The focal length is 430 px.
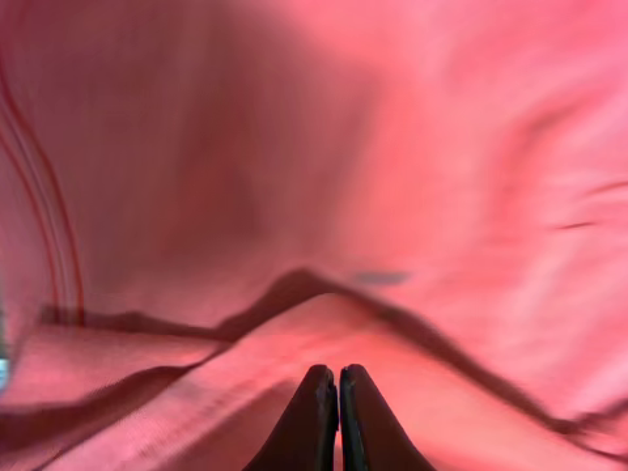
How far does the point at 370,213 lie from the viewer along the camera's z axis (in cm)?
14.3

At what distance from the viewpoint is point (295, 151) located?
0.139m

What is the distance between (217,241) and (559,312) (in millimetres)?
129

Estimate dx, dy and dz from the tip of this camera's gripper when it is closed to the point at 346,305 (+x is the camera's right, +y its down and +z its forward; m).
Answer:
(0.006, -0.010, 0.048)

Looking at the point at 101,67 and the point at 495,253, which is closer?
the point at 101,67

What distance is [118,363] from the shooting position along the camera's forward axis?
132mm

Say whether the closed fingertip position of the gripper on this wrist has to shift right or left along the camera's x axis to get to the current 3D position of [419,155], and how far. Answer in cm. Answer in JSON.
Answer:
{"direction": "right", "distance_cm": 3.2}

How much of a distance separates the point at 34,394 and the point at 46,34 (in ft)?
0.349

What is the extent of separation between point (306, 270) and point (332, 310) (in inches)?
0.64

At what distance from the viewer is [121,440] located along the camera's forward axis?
13.4cm

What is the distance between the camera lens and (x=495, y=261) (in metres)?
0.151

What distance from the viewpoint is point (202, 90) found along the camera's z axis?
0.439 ft

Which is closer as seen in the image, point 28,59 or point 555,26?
point 28,59

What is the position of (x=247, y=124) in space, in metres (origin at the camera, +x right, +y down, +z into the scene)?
(-0.021, -0.035, 0.136)

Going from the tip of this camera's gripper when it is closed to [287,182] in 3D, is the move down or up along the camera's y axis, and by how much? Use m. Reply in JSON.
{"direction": "up", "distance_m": 0.051}

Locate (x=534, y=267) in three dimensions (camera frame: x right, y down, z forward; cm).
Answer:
(8.3, 1.2, 15.4)

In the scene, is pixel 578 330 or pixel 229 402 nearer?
pixel 229 402

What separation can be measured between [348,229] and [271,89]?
52 millimetres

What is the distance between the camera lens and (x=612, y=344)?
162 millimetres

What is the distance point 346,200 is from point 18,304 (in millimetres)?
104

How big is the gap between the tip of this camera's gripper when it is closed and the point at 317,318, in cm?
4.7

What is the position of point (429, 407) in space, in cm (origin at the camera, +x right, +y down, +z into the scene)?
(4.2, 6.2, 15.0)

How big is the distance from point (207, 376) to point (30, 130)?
90 mm

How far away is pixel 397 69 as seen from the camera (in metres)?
0.143

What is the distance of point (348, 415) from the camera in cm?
7.0
